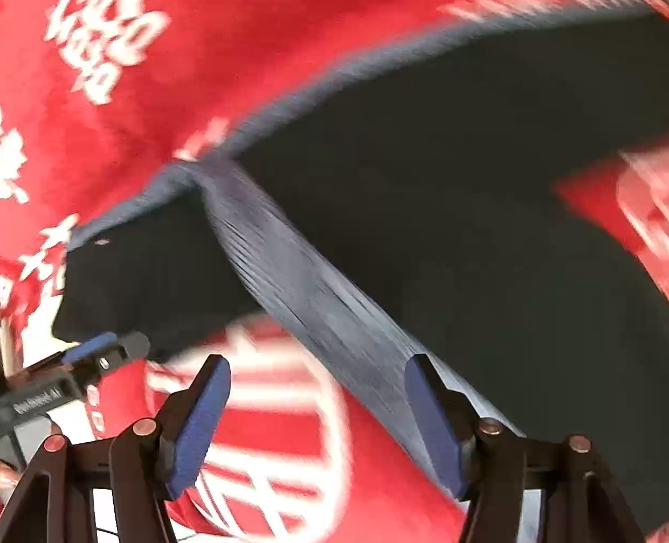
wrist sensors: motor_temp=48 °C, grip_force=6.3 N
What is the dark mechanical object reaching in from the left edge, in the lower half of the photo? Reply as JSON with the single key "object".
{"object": "robot gripper"}

Please tell me the depth of the surface at (533,337) as seen from the camera.
146 mm

Please report the distance between the lens and the spot seen at (512,231).
160 mm

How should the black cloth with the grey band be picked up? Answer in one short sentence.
Pinch it gently along the grey band and lift slowly so it doesn't snag or bunch up.

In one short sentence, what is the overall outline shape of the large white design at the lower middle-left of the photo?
The white design has a rounded, roughly circular outline.

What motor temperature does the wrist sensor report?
48 °C

At what distance from the camera does the surface at (515,308) appear?
154 mm

